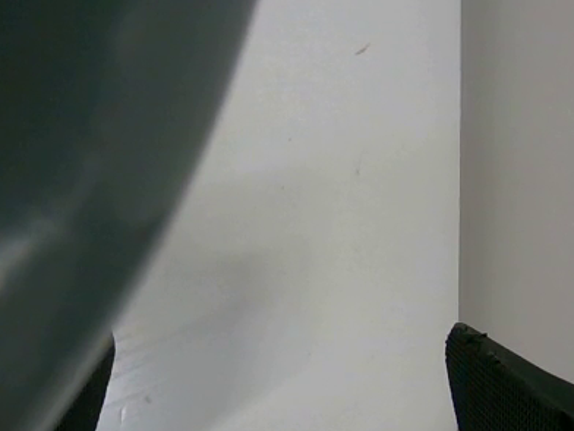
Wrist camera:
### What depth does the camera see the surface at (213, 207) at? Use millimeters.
218 millimetres

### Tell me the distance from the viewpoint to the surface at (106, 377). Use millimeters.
142 millimetres

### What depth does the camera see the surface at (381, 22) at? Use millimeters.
296 millimetres

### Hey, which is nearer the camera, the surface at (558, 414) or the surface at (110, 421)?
the surface at (558, 414)

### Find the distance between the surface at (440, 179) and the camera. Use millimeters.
358 millimetres

